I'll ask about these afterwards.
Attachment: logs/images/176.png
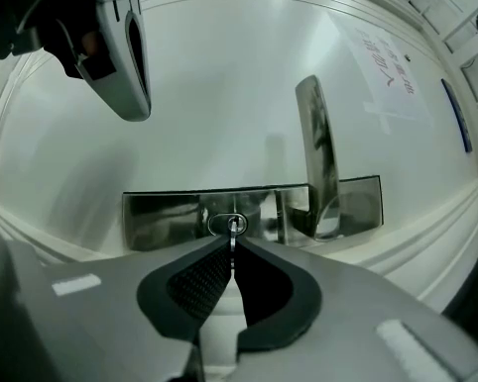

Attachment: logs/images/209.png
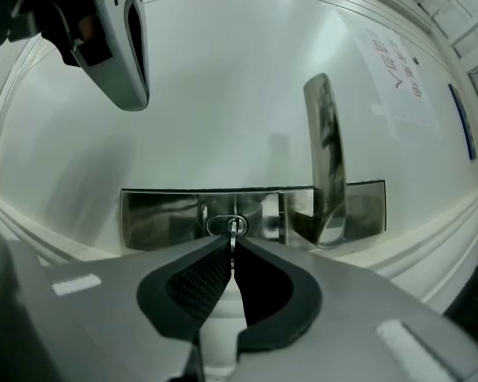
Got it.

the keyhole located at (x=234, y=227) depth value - 142 millimeters
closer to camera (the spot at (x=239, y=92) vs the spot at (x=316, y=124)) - the spot at (x=316, y=124)
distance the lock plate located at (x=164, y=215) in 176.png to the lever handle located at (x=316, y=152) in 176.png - 155 millimeters
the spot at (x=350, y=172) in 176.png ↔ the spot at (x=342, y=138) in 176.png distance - 46 millimeters
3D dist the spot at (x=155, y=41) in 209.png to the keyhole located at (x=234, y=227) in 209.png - 297 millimeters
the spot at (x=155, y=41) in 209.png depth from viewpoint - 146 millimeters
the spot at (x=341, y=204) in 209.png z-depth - 86 millimeters
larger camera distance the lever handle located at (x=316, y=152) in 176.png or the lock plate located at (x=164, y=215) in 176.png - the lock plate
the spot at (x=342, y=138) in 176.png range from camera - 164 millimeters
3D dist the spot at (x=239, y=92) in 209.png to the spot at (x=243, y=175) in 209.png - 100 millimeters
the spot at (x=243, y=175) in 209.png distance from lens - 153 millimeters
